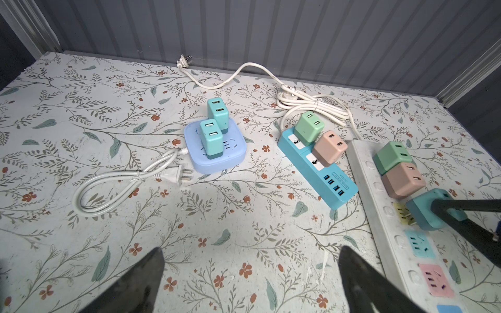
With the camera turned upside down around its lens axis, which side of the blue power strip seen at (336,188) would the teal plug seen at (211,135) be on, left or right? right
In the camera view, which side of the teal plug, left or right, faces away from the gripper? left
